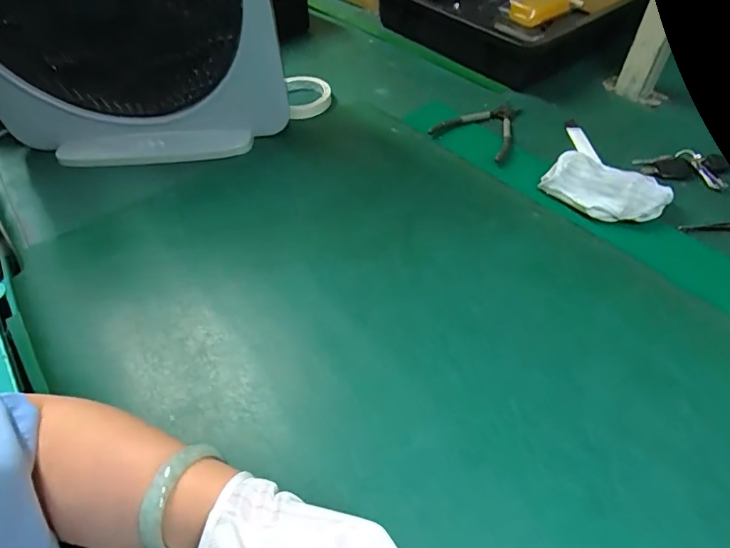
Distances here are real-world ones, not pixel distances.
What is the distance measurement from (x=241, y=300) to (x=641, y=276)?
415 mm

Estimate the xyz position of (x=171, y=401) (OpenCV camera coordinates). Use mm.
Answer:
(-164, 108, 382)

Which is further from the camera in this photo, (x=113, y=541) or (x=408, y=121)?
(x=408, y=121)

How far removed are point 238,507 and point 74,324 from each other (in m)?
0.289

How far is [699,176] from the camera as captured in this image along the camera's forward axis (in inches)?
21.42

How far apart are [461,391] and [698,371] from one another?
0.203m

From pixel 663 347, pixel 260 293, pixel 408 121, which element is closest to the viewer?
pixel 663 347

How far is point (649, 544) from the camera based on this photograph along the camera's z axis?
0.318 m

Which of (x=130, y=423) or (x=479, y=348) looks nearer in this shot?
(x=130, y=423)

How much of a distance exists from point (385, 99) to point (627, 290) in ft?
1.421

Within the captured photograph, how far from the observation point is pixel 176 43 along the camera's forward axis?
22.74 inches

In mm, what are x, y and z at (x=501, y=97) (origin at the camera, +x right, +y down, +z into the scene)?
(207, -268, 685)

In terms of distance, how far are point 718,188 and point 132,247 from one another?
26.54 inches

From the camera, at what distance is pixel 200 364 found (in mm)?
406

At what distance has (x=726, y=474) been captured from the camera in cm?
33.5

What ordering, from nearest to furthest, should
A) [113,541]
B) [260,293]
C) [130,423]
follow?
[113,541] → [130,423] → [260,293]

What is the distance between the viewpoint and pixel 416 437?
0.371 meters

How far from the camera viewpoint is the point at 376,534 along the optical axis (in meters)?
0.252

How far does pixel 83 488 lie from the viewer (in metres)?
0.281

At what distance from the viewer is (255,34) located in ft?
1.670

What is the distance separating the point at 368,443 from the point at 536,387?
0.159m

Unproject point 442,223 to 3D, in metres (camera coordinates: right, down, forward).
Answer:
(0.090, -0.058, 0.524)

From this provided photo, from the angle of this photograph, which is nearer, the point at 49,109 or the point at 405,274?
the point at 405,274
